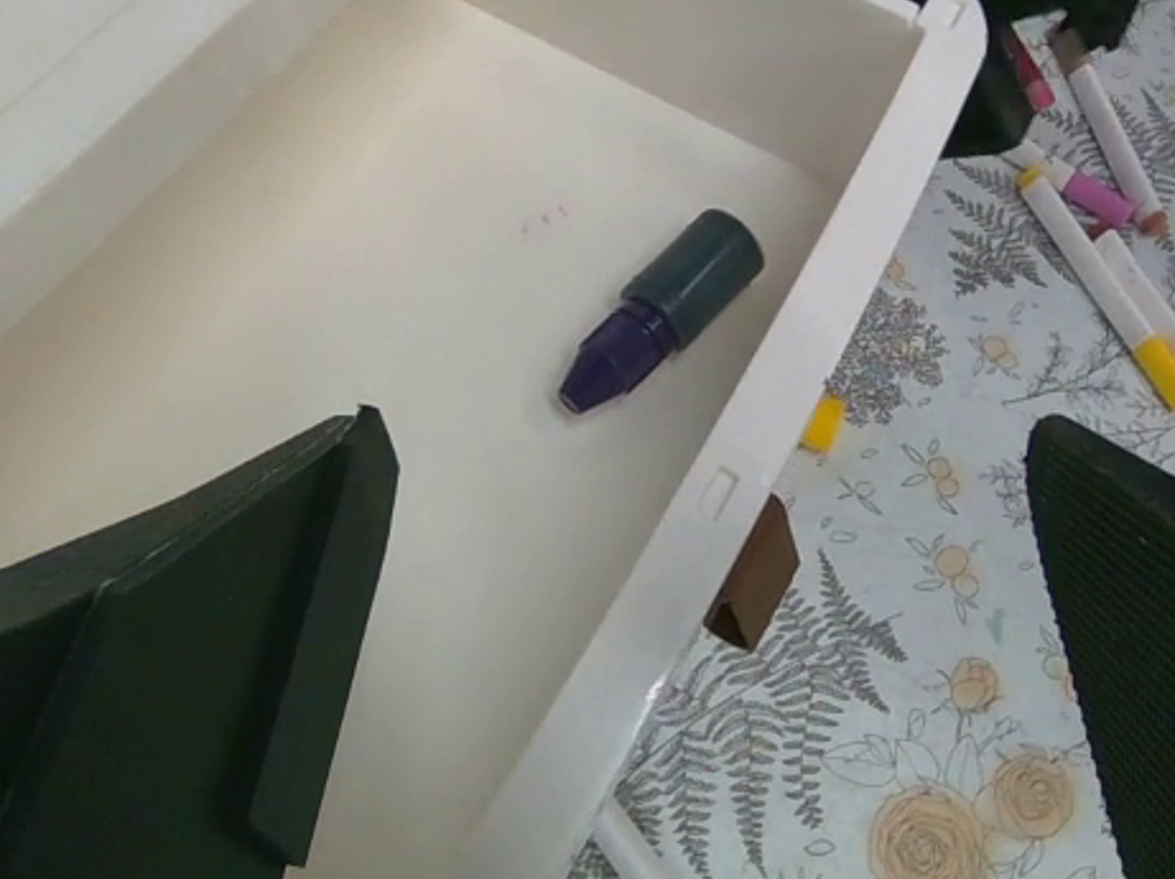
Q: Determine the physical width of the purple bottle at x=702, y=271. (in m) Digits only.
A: 0.019
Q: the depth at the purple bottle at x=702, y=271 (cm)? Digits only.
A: 25.8
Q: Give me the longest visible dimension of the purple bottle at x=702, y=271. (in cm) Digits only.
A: 6.1
